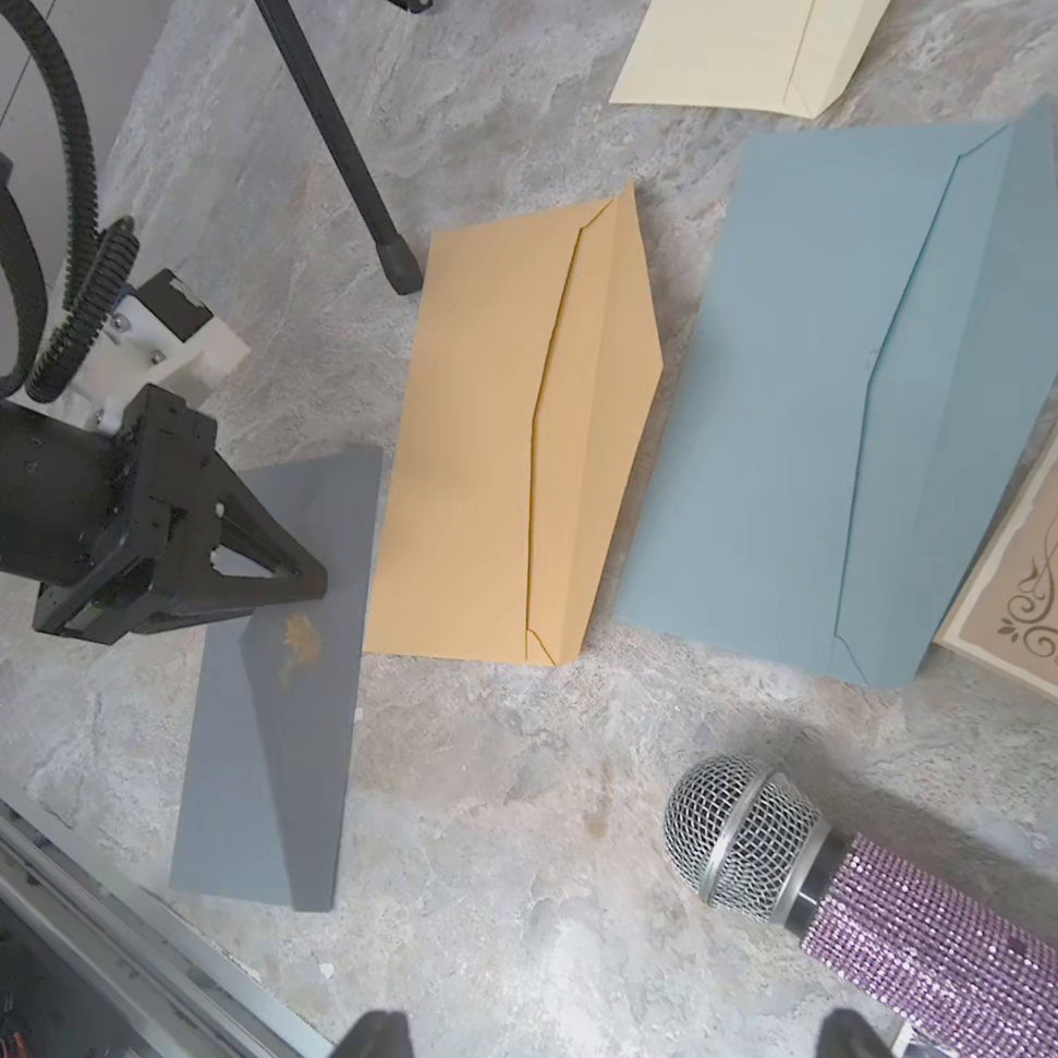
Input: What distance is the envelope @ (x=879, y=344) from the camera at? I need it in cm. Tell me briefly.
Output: The depth of the envelope @ (x=879, y=344) is 29.8 cm.
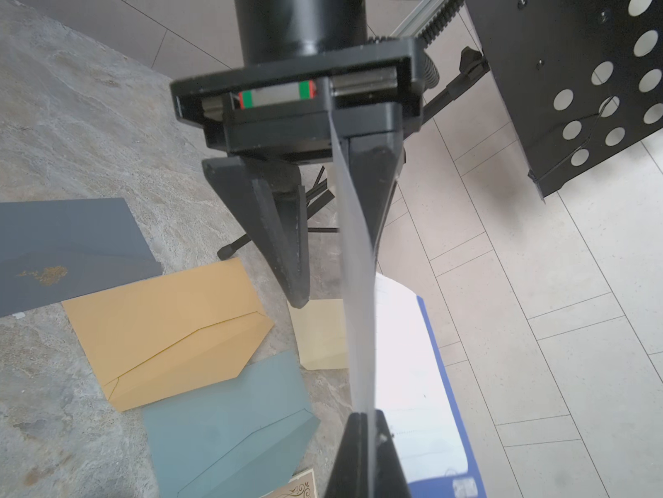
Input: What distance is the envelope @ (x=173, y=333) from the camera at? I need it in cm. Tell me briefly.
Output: The depth of the envelope @ (x=173, y=333) is 36.1 cm.
